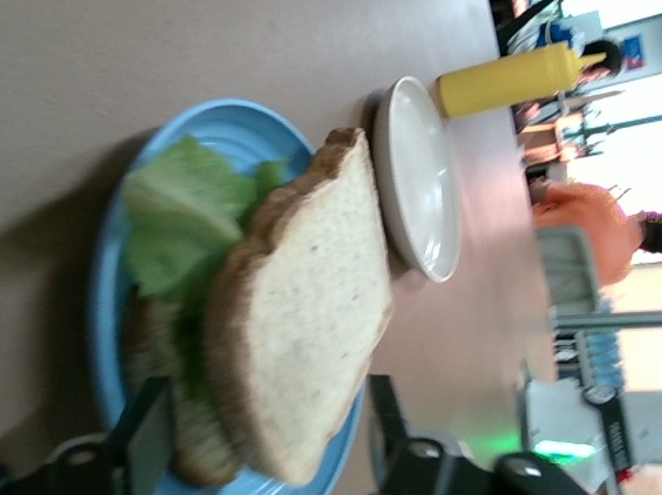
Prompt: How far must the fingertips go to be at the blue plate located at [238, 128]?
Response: 14.7 centimetres

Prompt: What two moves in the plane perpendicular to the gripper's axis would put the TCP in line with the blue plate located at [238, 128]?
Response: 2.4 centimetres left; 8.9 centimetres up

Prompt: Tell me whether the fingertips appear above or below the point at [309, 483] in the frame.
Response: above

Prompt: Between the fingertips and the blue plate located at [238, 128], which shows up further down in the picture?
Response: the fingertips

